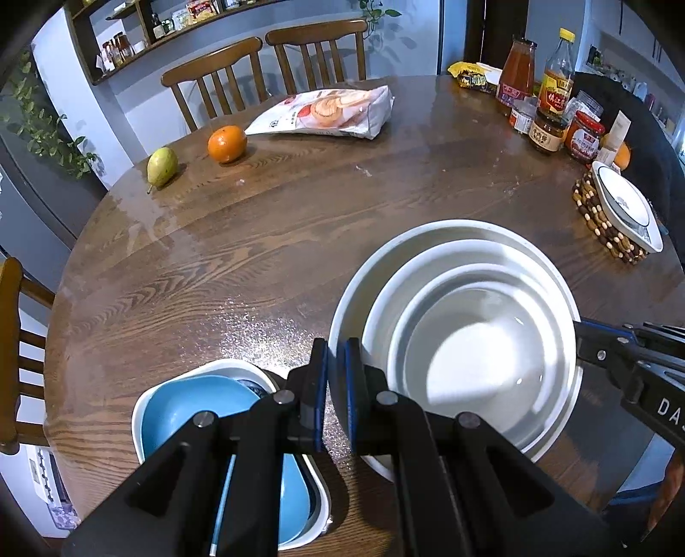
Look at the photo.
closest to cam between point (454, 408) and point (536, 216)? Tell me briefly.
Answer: That would be point (454, 408).
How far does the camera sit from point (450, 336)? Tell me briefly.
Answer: 13.1 cm, roughly.
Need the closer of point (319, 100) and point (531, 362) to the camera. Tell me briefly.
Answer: Point (531, 362) is closer to the camera.
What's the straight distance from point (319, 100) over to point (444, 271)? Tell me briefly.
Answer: Best guess: 33.7 cm.
